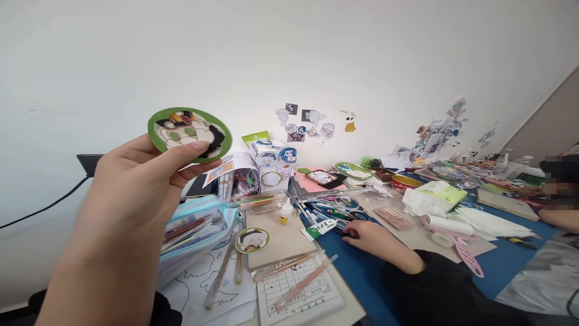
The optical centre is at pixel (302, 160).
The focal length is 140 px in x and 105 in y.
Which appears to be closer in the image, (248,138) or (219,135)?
(219,135)

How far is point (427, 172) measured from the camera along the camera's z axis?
738 mm

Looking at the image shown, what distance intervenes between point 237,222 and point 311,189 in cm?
23.1

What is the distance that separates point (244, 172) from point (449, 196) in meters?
0.715

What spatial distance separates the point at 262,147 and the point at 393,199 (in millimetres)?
558

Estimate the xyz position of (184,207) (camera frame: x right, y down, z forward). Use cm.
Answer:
(-24.5, 12.9, 29.8)

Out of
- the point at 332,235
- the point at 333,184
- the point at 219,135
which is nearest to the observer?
the point at 219,135

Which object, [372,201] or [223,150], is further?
[372,201]

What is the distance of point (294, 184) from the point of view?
507 millimetres

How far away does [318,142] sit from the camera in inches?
27.26

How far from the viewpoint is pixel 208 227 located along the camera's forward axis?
295mm

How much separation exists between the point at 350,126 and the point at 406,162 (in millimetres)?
648

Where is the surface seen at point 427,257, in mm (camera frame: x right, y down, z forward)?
(222, 227, 254)

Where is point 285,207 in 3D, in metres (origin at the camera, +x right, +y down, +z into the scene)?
(-0.039, 0.143, 0.334)

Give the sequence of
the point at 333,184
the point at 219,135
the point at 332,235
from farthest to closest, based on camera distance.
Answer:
the point at 333,184
the point at 332,235
the point at 219,135

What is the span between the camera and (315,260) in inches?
11.42

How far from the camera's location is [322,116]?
621mm

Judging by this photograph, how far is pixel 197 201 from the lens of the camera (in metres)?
0.315

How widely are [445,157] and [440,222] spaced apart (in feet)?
4.581

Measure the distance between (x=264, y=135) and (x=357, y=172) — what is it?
1.479 ft

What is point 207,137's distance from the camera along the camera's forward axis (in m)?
0.139

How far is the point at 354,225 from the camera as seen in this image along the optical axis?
0.324 meters
